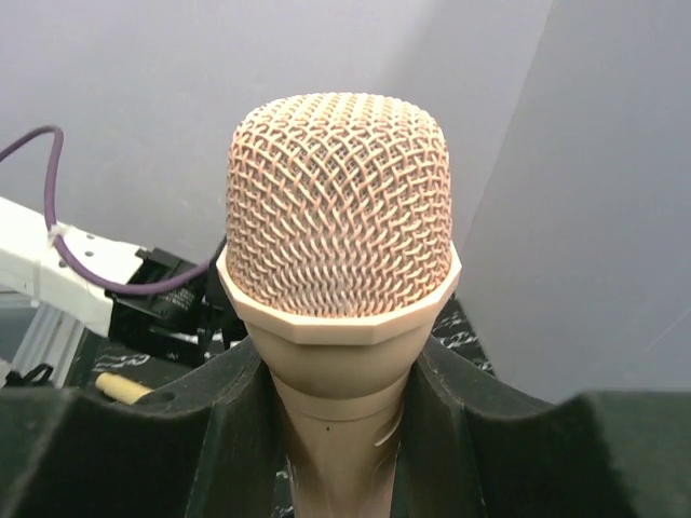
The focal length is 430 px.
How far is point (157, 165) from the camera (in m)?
0.682
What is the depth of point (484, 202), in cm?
83.2
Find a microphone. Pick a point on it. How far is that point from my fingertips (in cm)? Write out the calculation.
Where the fingertips would meet: pixel (341, 319), depth ≈ 14.9 cm
Microphone: pixel (339, 264), depth ≈ 7.2 cm
Ahead = object depth - fingertip depth = 7.2 - 14.9 = -7.7 cm
Right of the fingertips ≈ 0.0 cm
Down from the fingertips ≈ -1.9 cm
Distance = √(ahead² + right² + down²) = √((-7.7)² + 0.0² + (-1.9)²) = 7.9 cm
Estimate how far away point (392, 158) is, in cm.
7.1
